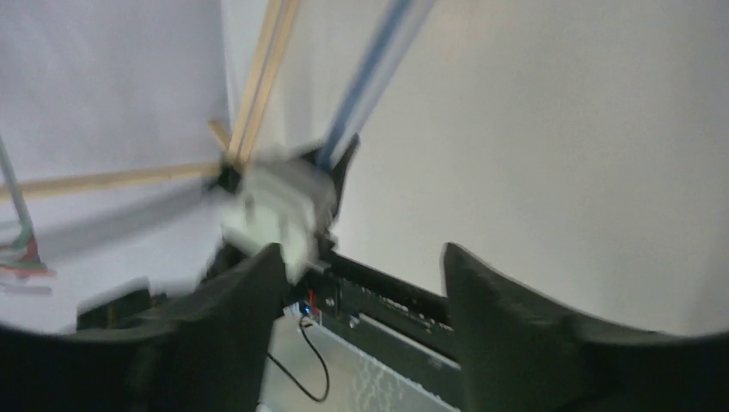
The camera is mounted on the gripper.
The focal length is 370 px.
How far is pixel [683, 244] from where the picture was taken in centimeters? -> 31.4
What's the depth to pixel [292, 138] in centimeters? -> 64.5
Which is nearest the camera out of pixel [407, 57] and pixel [218, 110]? -> pixel [407, 57]
I'd like the distance from the camera to pixel [607, 147]. In centimeters, please. -> 33.7
If I'm looking through this camera, how far away is pixel [47, 223] in centimeters? -> 65.3
I'd like the distance from the camera to pixel [324, 333]. In centimeters, please. -> 69.5
Let me check the distance from pixel [218, 110] to pixel [47, 223]. In centimeters, please. -> 38.5
Say how far pixel [292, 138] is from pixel [324, 333]. In centimeters, please. -> 36.4
